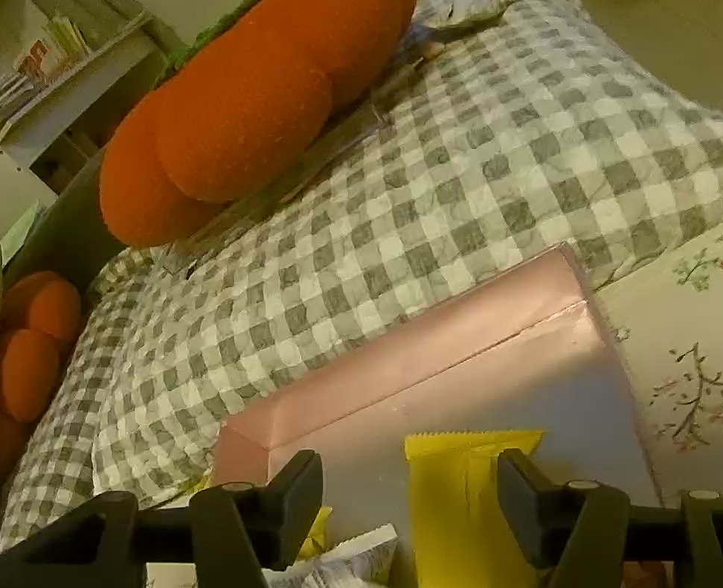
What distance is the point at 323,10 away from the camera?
38.6 centimetres

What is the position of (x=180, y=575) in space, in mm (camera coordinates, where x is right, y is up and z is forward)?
(-138, -204, 355)

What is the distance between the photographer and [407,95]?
0.463 meters

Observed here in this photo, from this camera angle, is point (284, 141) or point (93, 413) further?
point (93, 413)

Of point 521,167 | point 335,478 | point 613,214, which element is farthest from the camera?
point 335,478

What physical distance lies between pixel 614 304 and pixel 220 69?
1.077 feet

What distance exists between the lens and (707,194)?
0.262 meters

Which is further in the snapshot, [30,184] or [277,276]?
[30,184]

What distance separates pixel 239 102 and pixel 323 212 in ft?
0.338

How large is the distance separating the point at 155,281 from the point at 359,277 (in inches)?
12.57

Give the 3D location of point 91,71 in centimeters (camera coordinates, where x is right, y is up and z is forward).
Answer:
(-83.3, 68.9, 145.4)

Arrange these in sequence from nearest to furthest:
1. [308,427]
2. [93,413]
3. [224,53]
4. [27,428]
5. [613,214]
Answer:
[613,214] < [308,427] < [224,53] < [93,413] < [27,428]

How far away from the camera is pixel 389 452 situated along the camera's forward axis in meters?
0.317

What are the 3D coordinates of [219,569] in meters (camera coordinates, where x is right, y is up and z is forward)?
(-0.020, -0.037, 0.067)

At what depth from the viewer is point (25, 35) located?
1735 mm

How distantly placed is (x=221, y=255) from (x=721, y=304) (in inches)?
15.42

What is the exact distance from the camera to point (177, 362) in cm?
40.5

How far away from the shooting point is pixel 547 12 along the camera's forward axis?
46.1 cm

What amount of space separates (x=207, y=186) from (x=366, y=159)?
124 mm

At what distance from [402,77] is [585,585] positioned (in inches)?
19.49

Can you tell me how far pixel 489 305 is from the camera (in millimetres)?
301

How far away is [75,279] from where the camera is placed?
76.2 centimetres

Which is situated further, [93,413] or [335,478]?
[93,413]
